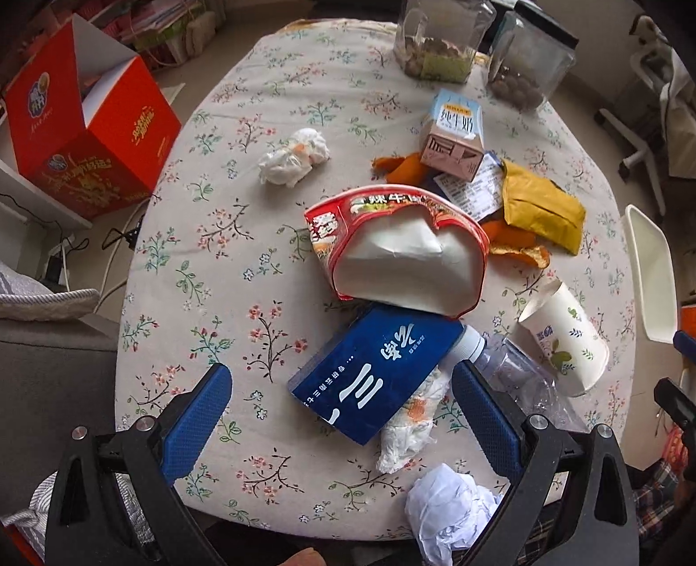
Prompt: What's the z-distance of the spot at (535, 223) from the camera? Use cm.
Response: 20.7 centimetres.

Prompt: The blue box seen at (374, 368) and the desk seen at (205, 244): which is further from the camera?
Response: The desk.

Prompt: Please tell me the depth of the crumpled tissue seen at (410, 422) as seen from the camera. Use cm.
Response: 16.5 centimetres.

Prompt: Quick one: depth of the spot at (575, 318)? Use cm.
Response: 15.2 centimetres.

